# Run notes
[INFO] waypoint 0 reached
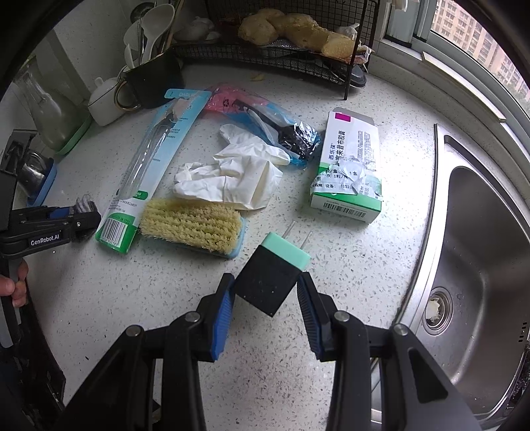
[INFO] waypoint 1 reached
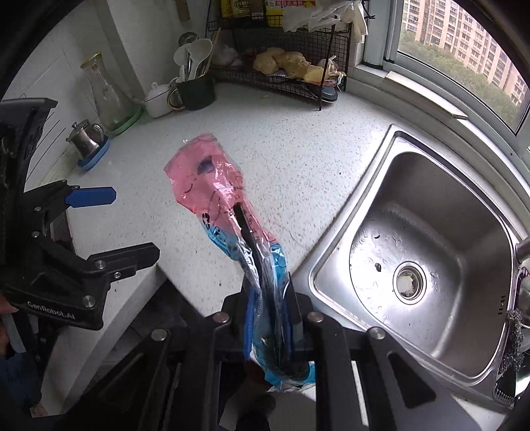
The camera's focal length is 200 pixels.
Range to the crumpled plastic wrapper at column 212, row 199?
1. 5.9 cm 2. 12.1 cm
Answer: 2
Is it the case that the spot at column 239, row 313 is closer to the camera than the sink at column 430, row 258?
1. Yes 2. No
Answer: 1
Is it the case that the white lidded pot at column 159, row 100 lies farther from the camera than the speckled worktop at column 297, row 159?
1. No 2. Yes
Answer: 2
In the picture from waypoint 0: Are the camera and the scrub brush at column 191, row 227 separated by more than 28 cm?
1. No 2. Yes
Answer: 1
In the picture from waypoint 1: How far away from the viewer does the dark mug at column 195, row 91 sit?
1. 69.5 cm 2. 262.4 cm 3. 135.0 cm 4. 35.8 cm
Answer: 4
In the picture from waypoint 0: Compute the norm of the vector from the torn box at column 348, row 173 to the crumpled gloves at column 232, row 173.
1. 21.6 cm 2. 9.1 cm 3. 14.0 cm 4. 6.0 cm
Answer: 2
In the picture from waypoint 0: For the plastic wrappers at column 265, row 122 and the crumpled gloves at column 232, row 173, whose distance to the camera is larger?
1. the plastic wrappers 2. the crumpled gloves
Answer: 1
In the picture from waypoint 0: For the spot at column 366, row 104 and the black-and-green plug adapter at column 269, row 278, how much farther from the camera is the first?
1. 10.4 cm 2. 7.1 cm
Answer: 1
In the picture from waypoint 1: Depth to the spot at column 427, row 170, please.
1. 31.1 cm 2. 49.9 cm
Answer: 1
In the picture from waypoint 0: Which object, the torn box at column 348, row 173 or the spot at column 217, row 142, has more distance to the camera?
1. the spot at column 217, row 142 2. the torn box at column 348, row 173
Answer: 1
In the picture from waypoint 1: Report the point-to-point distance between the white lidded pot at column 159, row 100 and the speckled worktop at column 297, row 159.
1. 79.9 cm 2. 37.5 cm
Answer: 2
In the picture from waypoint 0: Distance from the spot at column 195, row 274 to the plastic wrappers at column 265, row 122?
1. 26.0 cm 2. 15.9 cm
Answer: 2
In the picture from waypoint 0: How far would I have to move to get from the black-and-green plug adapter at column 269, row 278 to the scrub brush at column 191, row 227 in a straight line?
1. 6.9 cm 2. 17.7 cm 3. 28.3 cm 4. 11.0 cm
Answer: 1
